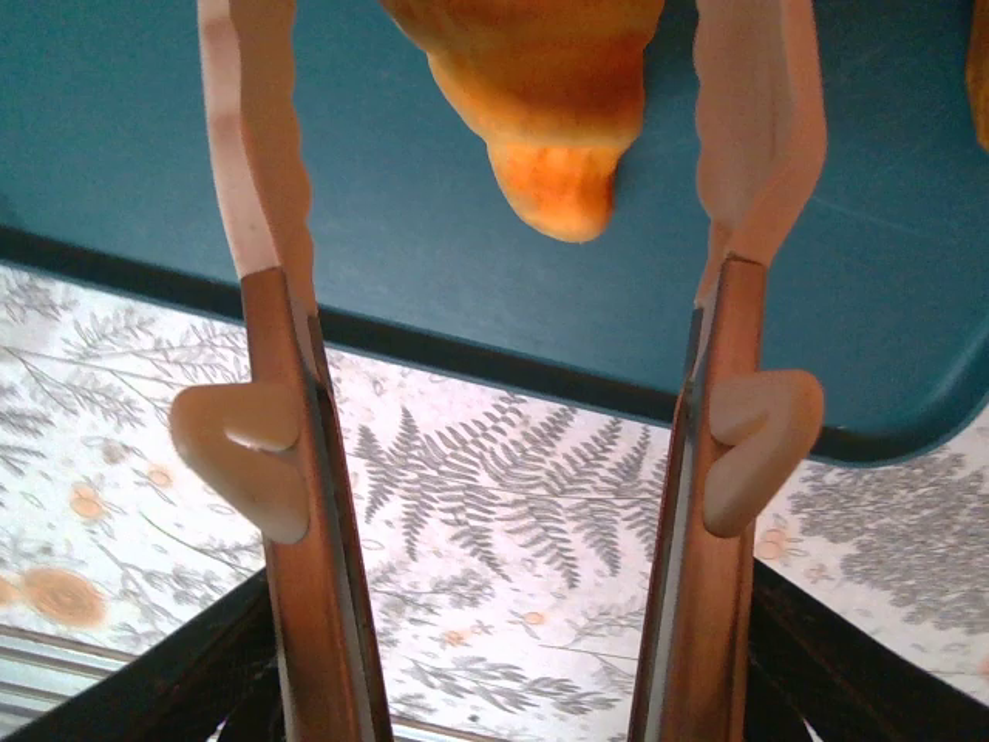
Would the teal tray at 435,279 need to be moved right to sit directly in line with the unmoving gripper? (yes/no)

yes

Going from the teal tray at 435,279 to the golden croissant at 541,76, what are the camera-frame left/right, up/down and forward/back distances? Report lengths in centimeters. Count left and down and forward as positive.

-3.1, -3.6, -6.5

